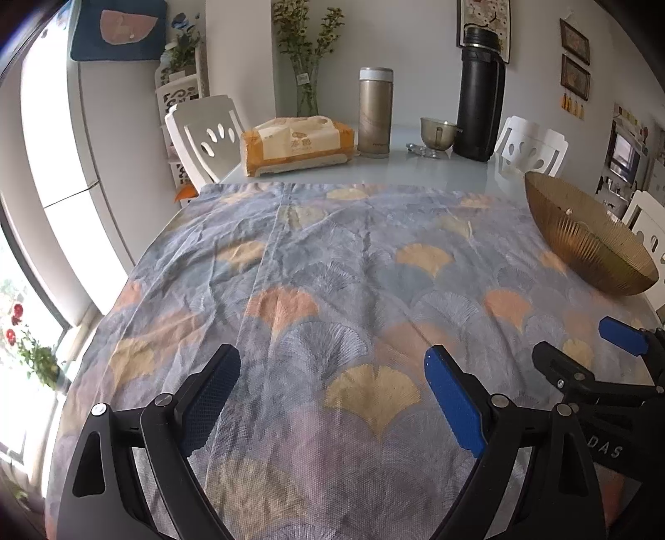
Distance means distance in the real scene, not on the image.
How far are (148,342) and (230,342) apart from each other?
7.4cm

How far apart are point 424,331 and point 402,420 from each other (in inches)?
2.69

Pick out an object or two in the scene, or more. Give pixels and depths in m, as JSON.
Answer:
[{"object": "patterned cloth", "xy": [332, 270], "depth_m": 0.218}]

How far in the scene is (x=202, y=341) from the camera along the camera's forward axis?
162 mm

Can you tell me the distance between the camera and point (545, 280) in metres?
0.206

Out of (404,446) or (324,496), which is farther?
(404,446)

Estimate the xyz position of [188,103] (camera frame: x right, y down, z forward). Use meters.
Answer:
(-0.336, -0.413, 0.433)

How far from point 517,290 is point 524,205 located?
266 mm

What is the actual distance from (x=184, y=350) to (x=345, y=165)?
40.0cm

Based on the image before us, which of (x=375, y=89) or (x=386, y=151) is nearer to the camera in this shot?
(x=375, y=89)

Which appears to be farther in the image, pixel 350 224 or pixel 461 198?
pixel 461 198

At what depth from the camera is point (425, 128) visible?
55.6 centimetres

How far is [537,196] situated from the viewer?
0.712 feet

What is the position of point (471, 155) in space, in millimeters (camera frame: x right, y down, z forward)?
(377, -325, 548)

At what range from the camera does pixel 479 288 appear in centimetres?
20.1

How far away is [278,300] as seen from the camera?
0.192m

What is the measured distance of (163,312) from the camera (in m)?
0.180

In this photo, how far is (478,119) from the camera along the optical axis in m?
0.473
